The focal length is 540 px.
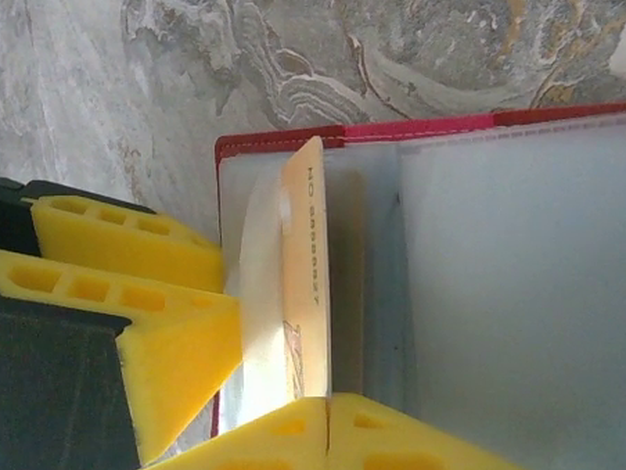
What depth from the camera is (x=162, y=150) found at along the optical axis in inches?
8.46

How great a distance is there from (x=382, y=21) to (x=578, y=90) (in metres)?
0.048

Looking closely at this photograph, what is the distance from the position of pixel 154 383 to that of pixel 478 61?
94 millimetres

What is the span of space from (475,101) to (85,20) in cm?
24.7

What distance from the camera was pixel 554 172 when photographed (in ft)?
0.280

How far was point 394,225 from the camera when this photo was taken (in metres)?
0.113

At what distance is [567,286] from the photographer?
84 millimetres

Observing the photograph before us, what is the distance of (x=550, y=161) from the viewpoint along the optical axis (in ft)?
0.281

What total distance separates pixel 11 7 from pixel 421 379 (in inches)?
17.74

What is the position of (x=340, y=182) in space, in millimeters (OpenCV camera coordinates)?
(6, -12, 123)

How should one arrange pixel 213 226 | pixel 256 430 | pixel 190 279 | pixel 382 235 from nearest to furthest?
1. pixel 256 430
2. pixel 382 235
3. pixel 190 279
4. pixel 213 226

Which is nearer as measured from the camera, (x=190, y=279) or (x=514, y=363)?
(x=514, y=363)

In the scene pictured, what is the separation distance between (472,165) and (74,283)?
0.090m

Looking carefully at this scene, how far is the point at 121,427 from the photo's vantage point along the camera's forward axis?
4.66 inches

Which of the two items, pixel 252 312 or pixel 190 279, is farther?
pixel 190 279

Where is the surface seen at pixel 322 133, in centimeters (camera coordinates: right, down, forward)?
(0.2, -2.6, 13.6)

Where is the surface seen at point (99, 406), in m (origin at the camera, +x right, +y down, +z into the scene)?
(-0.045, 0.036, 0.115)

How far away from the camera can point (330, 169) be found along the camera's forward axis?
0.411 feet

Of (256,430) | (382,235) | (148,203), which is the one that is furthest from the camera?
(148,203)

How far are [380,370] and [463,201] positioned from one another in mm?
43

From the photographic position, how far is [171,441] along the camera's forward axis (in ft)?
0.413

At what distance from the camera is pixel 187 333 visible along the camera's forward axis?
124 millimetres

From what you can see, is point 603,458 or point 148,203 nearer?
point 603,458
